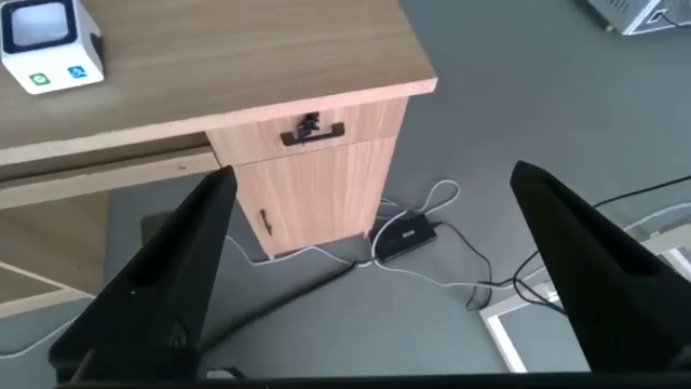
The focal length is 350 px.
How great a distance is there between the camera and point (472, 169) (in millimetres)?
1364

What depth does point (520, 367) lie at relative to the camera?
1032 mm

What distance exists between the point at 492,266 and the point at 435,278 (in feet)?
0.686

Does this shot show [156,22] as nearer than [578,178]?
Yes

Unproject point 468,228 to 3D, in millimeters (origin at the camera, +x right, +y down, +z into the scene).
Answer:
(442, 124, 1258)

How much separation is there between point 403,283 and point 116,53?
978 millimetres

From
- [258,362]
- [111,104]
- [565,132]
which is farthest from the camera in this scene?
[565,132]

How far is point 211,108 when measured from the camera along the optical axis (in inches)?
19.21

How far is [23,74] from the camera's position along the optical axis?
472 millimetres

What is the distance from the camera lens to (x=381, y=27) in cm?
58.5

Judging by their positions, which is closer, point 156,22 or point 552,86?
point 156,22

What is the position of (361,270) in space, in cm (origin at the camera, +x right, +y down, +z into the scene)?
(5.5, 25.6, 117.6)

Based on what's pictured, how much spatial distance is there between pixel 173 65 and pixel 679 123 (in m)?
1.998

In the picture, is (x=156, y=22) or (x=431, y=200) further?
(x=431, y=200)

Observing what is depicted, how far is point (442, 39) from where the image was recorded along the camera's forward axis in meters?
1.644

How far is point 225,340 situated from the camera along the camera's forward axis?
3.504ft

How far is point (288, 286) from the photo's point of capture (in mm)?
1149

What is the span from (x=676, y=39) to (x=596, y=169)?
1.001 m

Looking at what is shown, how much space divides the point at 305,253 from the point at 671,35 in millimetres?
2119

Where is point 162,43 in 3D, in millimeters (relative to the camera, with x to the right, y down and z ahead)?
(-275, -227, 527)

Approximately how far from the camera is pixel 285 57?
53.1cm

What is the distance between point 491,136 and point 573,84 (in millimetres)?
530

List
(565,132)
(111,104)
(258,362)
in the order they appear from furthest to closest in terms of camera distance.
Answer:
1. (565,132)
2. (258,362)
3. (111,104)
